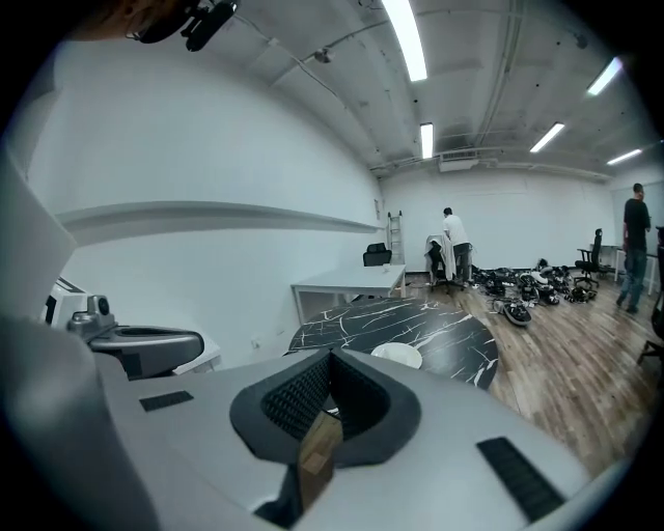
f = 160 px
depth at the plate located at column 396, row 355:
42 centimetres
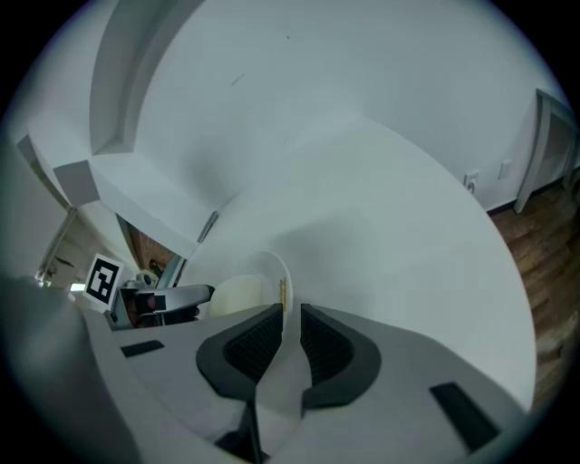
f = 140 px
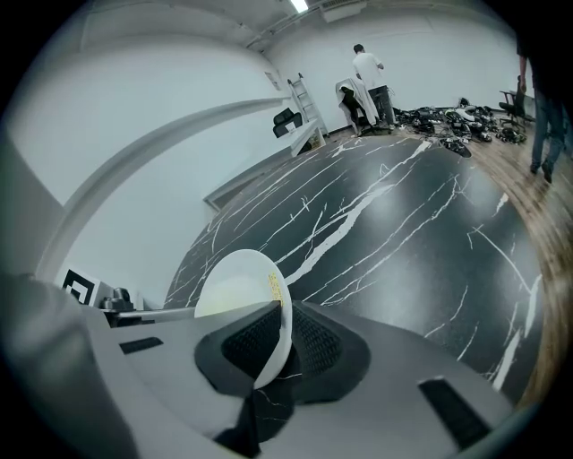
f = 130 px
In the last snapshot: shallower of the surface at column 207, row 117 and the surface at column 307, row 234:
the surface at column 307, row 234
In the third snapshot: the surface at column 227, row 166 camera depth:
138 centimetres
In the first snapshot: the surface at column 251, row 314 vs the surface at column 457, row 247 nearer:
the surface at column 251, row 314
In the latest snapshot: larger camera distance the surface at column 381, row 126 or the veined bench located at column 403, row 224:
the surface at column 381, row 126
